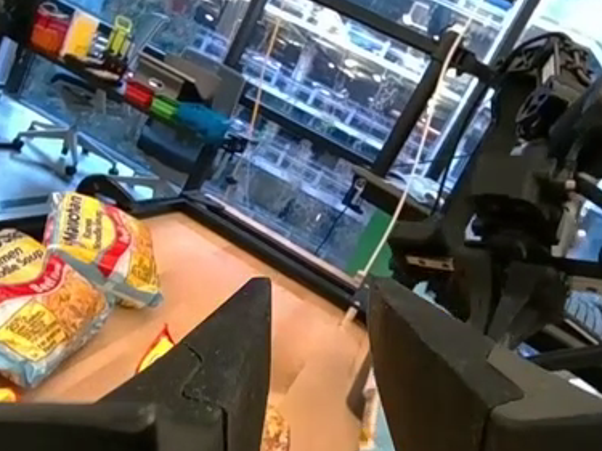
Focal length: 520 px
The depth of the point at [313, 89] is 3.30m.
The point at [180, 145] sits 2.90m from the camera.
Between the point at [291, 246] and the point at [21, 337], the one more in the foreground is the point at [21, 337].
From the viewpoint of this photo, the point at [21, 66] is 3.38m away.
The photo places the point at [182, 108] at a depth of 2.08m.
